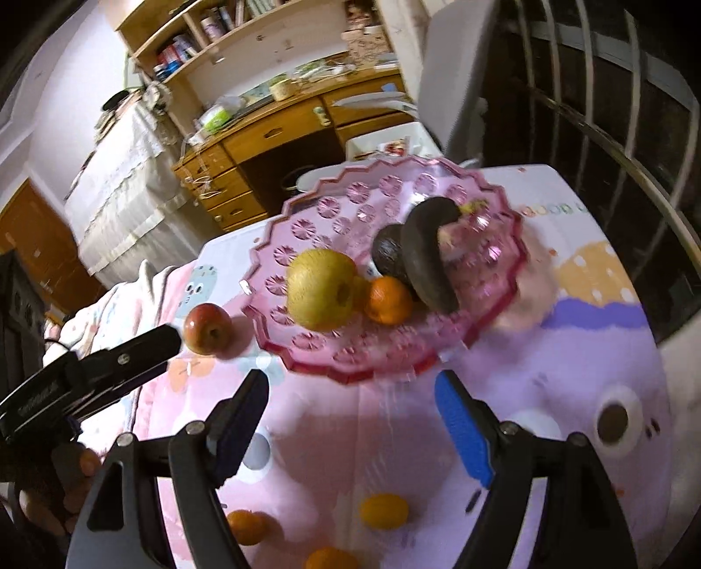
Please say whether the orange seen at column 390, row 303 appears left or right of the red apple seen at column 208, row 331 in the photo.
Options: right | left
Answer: right
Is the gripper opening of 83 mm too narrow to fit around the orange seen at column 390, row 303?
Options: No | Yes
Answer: No
